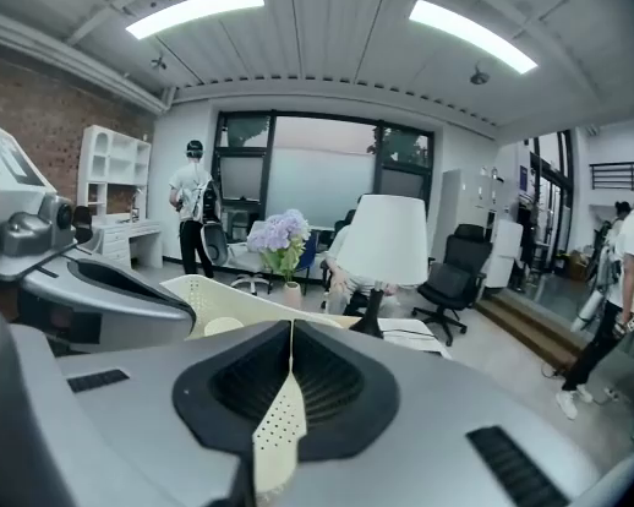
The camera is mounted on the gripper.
Q: Determine whether the point at <241, 142> is located at a distance greater than 400 cm from the camera. Return a boolean.
A: False
Q: What's the distance from my viewpoint to the point at <261, 101>? (Unit: centimeters)
A: 208 cm.
Q: From where the camera stands, is the point at <165, 217> or the point at <342, 87> closer?
A: The point at <342, 87>.
Q: Tell me the distance between the point at <261, 101> and the point at <375, 159>. (Unit: centimeters)
A: 193 cm.
Q: Report the depth value at the point at <375, 159>. (Unit: centimeters)
A: 256 cm.
Q: Depth to the point at <266, 105>, please. (Unit: centimeters)
A: 222 cm.
